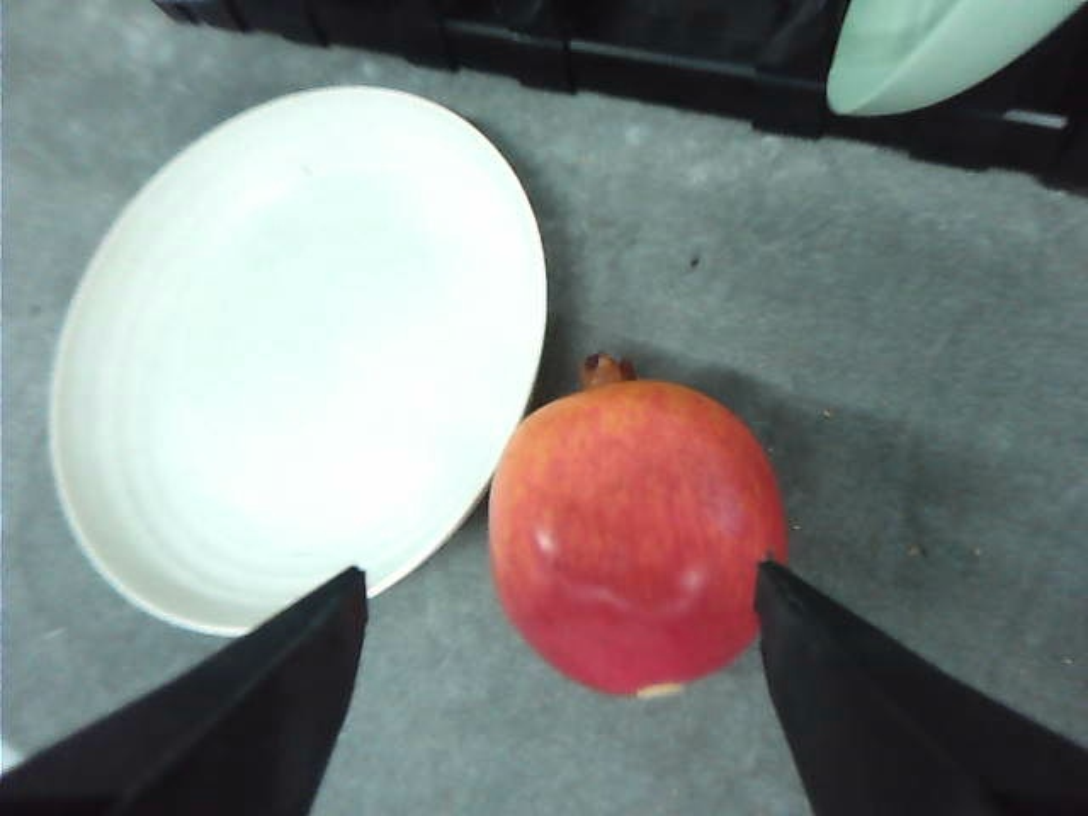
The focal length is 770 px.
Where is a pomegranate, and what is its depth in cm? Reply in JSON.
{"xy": [636, 517], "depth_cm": 17.0}
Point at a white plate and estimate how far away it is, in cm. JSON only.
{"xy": [303, 335], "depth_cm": 30.0}
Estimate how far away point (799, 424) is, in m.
0.235
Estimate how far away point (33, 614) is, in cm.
30.6
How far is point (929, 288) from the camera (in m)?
0.235
